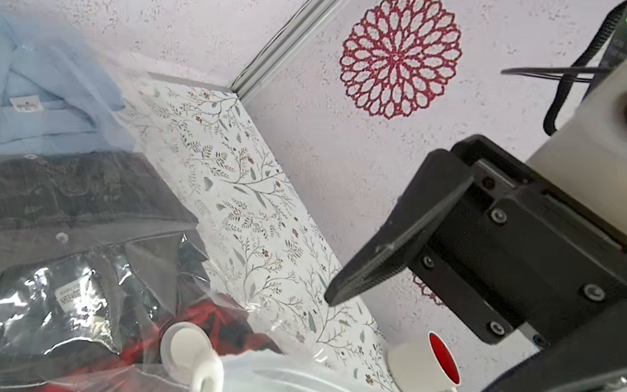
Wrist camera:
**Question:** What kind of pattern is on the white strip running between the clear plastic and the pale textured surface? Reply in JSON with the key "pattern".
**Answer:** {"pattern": "floral print with branches and leaves"}

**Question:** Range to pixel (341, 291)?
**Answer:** 0.19 m

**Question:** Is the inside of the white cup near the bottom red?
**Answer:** Yes, the inside of the white cup is red.

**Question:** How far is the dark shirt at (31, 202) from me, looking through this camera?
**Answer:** 0.31 m

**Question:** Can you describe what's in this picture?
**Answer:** A black robotic gripper reaches in from the right over a pale textured surface with a red lacy doily and a white cup with a red interior, while folded clothes under clear plastic sit on the left beside a floral-patterned strip.

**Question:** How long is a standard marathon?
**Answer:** A standard marathon is about 42.2 kilometres, or 26.2 miles, long.

